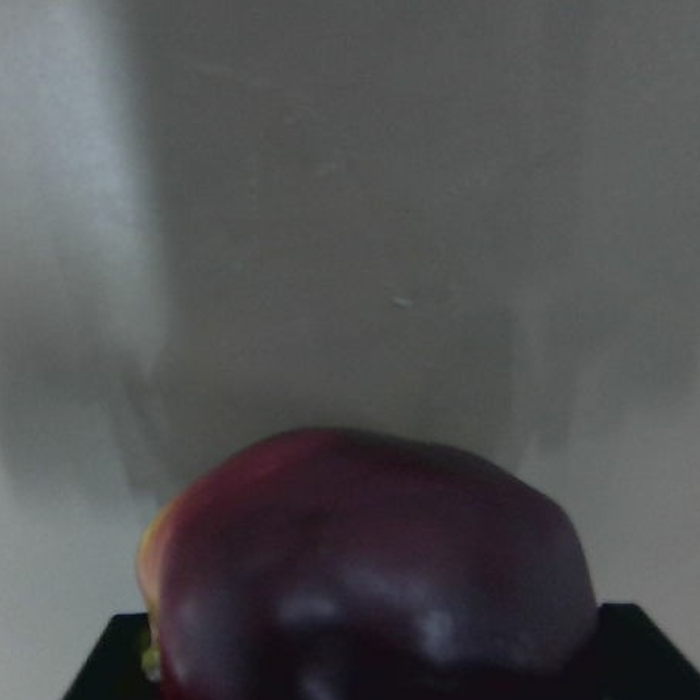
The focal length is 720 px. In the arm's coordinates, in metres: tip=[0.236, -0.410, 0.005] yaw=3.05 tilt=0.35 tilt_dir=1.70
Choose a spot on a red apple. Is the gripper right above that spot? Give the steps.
Red apple: pixel (346, 581)
Going straight down, the gripper lands at: (363, 590)
Gap right in the picture ≈ -0.008 m
Gap up in the picture ≈ 0.033 m
Picture right, in the arm's axes = (cos(yaw), sin(yaw)) = (cos(3.05), sin(3.05)) = (-0.996, 0.091)
Picture up, in the arm's axes = (-sin(yaw), cos(yaw)) = (-0.091, -0.996)
Move = gap right × picture right + gap up × picture up = -0.008 × (-0.996, 0.091) + 0.033 × (-0.091, -0.996) = (0.005, -0.034) m
Target = tip + move = (0.236, -0.410) + (0.005, -0.034) = (0.241, -0.444) m
Length of the move = √(0.005² + (-0.034)²) = 0.034 m
Lined up (within 0.02 m)? 0.034 ≥ 0.02, so no
